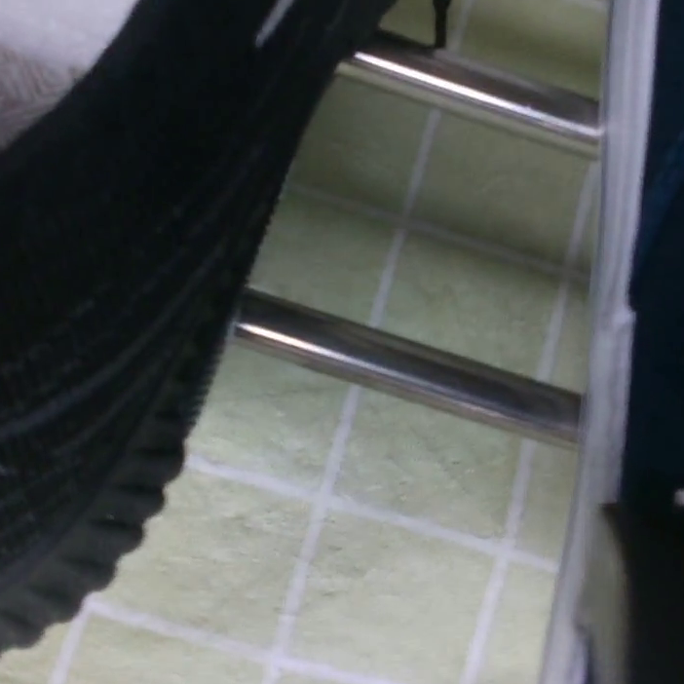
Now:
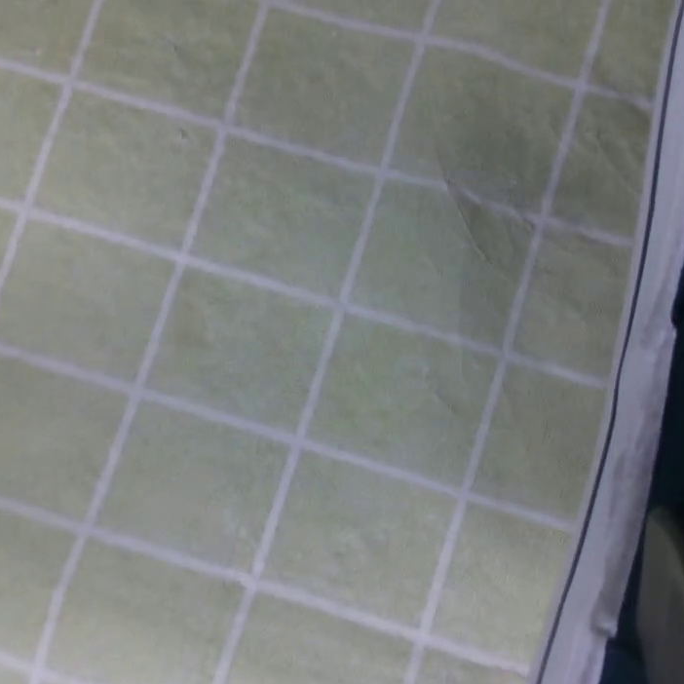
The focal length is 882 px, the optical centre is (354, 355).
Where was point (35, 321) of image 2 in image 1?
out of view
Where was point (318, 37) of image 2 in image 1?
out of view
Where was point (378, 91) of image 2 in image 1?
out of view
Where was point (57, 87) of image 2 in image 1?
out of view
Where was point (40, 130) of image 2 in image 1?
out of view
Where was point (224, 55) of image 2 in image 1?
out of view
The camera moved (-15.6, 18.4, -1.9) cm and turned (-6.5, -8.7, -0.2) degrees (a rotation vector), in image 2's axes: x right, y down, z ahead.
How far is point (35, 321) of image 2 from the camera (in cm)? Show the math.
In image 1: out of view, so can't triangulate
Estimated depth: about 23.9 cm
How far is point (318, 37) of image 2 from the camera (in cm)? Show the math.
In image 1: out of view, so can't triangulate
Estimated depth: about 23.9 cm
